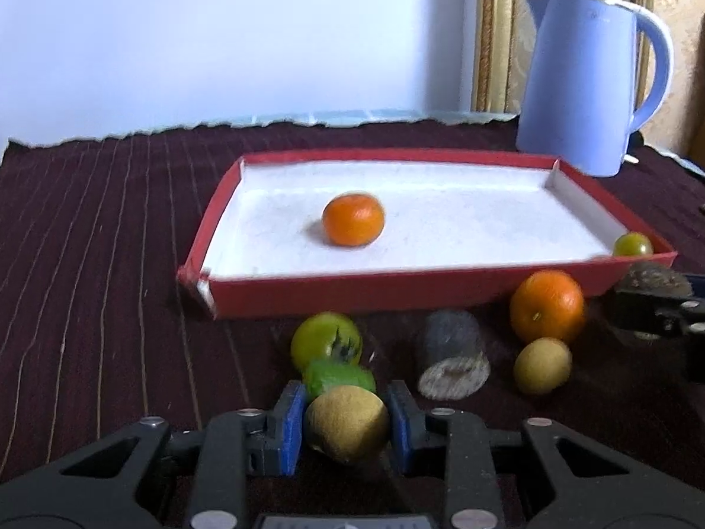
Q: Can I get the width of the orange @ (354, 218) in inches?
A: about 1.7 in
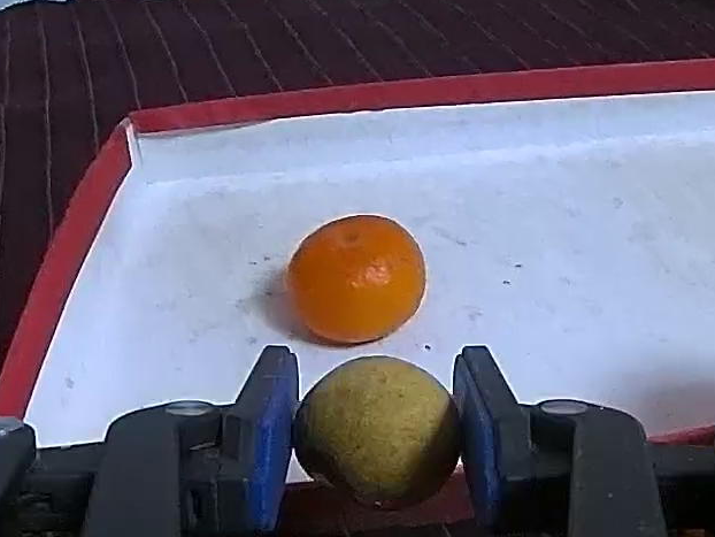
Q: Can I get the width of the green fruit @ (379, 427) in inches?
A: about 1.0 in
